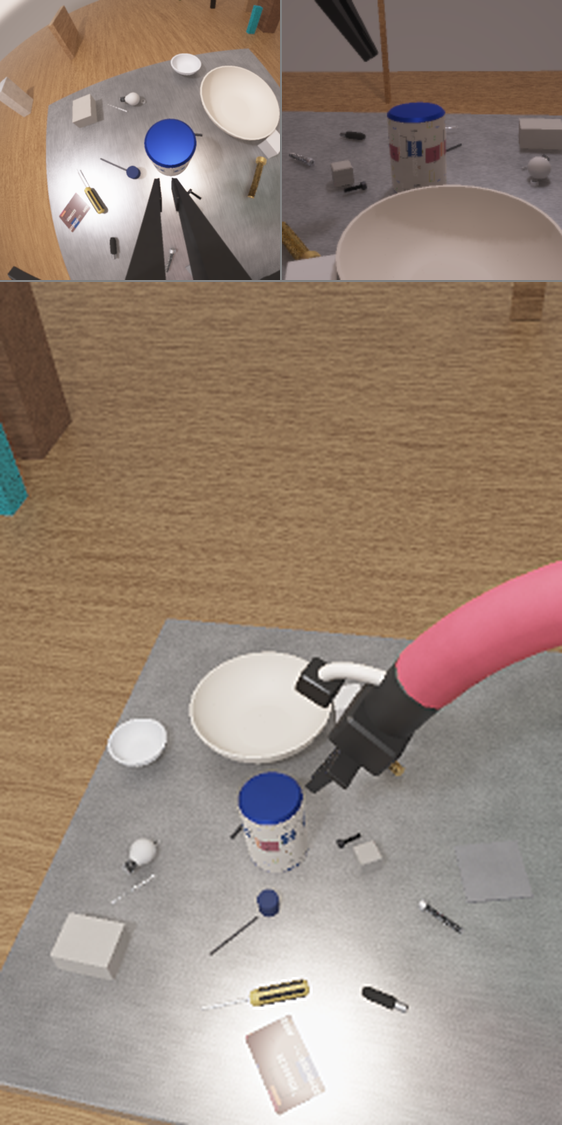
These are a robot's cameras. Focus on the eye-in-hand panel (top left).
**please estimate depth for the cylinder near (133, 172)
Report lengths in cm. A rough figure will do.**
Roughly 29 centimetres from the viewpoint.

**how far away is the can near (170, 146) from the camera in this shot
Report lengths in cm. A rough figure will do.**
About 21 centimetres.

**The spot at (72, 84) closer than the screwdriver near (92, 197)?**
Nope

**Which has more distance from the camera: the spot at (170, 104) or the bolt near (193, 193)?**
The spot at (170, 104) is the farther one.

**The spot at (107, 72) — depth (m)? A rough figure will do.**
1.54 metres.

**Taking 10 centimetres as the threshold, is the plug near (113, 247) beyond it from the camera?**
Yep

